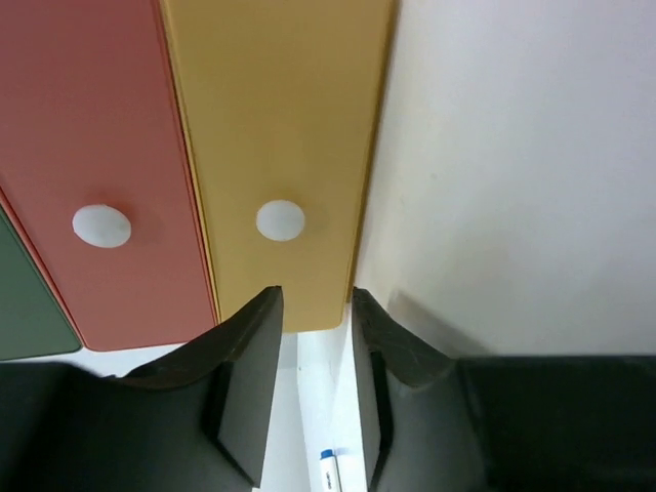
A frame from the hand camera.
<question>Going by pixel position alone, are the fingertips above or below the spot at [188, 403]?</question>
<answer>The fingertips appear above the spot at [188, 403] in the photo.</answer>
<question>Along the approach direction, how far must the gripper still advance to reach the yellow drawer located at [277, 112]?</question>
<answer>It's 5cm.</answer>
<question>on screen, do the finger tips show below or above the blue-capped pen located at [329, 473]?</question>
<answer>In the camera image, the finger tips are above the blue-capped pen located at [329, 473].</answer>
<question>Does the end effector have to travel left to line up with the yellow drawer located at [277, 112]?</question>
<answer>Yes</answer>
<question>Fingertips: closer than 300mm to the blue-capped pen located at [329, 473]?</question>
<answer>Yes</answer>
